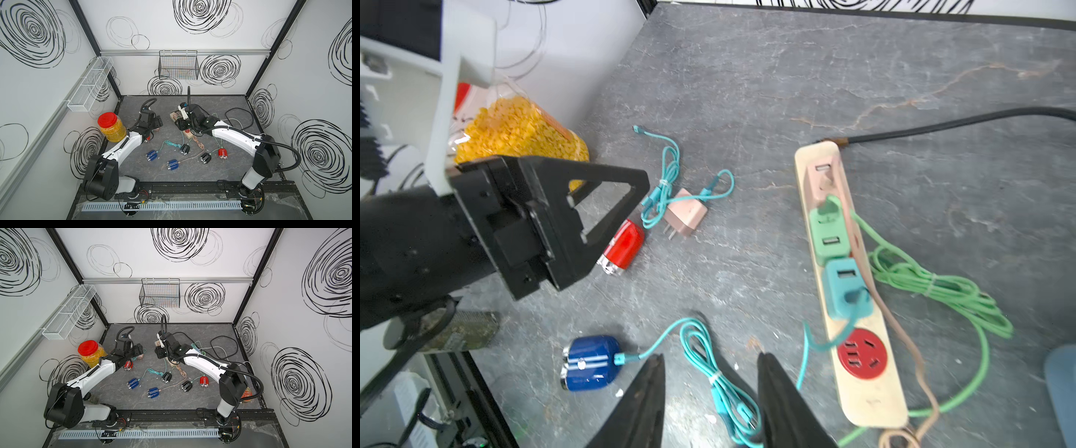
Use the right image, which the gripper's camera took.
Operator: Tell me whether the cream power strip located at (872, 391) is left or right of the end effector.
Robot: right
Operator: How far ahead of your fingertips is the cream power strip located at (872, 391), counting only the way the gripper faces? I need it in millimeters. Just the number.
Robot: 63
